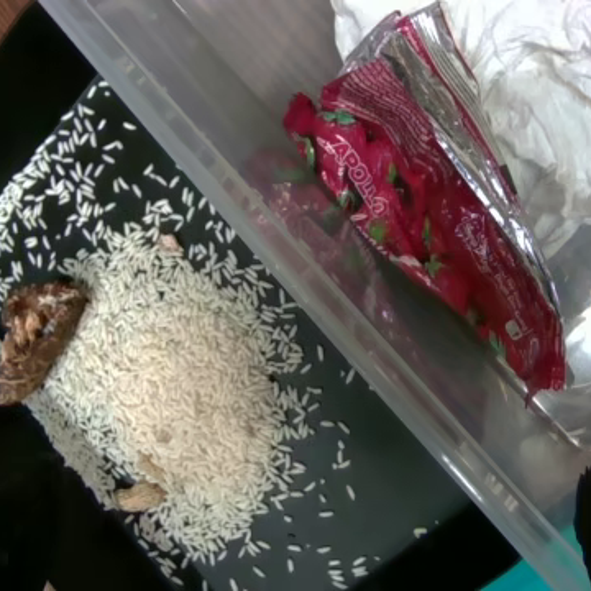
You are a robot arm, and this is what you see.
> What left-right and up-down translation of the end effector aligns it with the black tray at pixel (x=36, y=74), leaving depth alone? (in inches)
Left 4.8 inches; up 2.3 inches.
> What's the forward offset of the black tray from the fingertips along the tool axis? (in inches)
~6.7 inches.
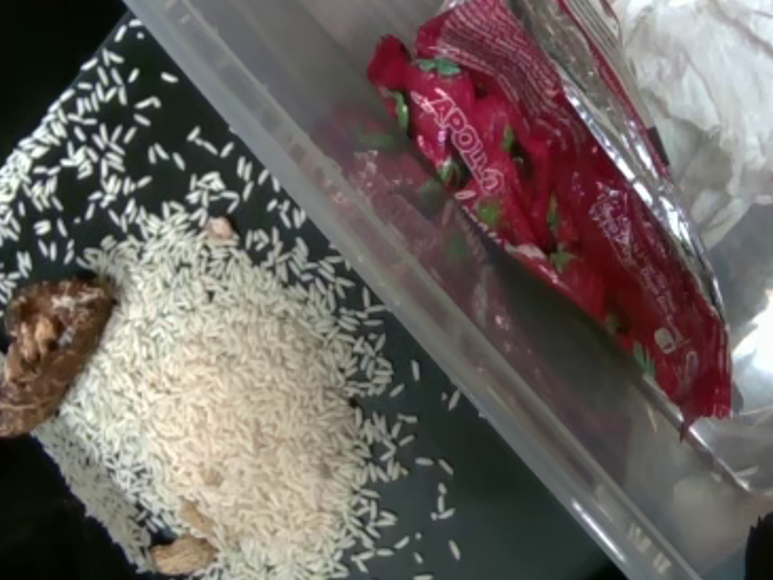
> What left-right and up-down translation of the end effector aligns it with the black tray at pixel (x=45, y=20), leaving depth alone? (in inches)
Left 4.9 inches; up 2.2 inches.
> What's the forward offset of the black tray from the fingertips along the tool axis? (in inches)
~6.7 inches.
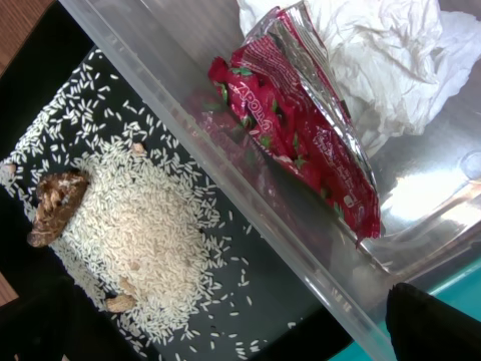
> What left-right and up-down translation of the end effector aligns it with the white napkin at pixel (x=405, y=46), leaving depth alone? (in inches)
Right 3.4 inches; up 2.4 inches.
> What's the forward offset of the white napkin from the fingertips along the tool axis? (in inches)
~4.1 inches.
